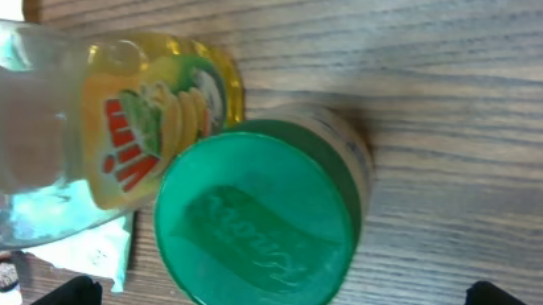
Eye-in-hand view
the surface at (192, 288)–the surface at (198, 82) distance (meters):
0.08
Distance (the surface at (309, 141), the surface at (416, 288)) (meters):
0.12
distance from camera to the surface at (307, 189) (meters):
0.13
nearer the camera, the surface at (309, 141) or the surface at (198, 82):
surface at (309, 141)
the surface at (431, 153) camera distance (meters):
0.19
